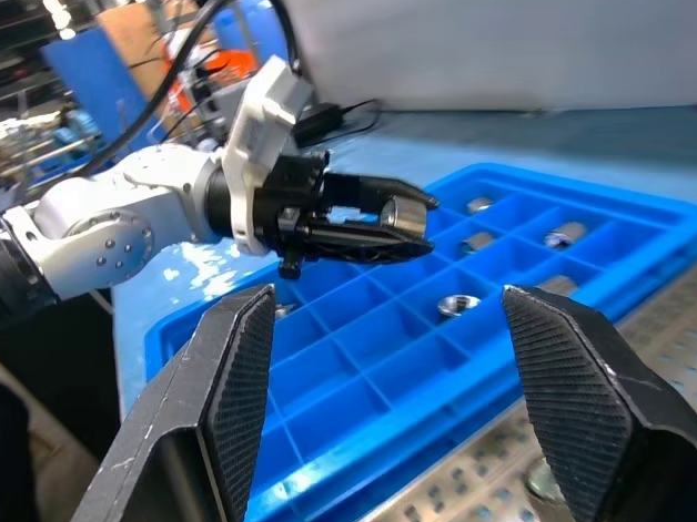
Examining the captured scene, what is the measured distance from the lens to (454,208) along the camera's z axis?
1.445ft

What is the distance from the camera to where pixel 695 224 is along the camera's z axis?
0.268 m

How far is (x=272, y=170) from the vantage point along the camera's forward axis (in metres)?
0.267

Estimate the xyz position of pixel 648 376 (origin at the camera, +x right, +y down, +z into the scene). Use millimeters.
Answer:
(46, 18, 67)

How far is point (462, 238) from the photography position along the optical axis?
38.7cm

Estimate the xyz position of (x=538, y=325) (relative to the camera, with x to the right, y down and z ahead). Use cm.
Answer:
(3.9, 1.3, 9.0)

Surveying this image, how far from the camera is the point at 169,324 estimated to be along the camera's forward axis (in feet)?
1.171

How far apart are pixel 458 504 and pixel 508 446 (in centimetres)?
3.9

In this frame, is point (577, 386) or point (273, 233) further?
point (273, 233)

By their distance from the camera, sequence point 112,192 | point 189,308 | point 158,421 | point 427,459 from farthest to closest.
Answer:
point 189,308 → point 112,192 → point 427,459 → point 158,421

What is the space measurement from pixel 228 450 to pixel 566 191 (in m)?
0.364

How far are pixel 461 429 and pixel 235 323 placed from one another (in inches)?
6.83

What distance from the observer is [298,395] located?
0.296 meters

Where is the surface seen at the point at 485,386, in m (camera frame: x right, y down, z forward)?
(0.067, 0.062, 0.216)

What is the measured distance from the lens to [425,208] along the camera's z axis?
11.41 inches

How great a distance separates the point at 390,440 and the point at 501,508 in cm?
6.6

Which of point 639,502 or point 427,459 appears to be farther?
point 427,459

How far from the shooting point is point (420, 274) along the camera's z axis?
36.1cm

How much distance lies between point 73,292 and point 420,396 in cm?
20.7

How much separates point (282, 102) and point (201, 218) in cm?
9.9

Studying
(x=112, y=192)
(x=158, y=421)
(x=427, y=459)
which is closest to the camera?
(x=158, y=421)

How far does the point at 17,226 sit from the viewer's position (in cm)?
24.1

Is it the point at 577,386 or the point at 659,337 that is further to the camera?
the point at 659,337
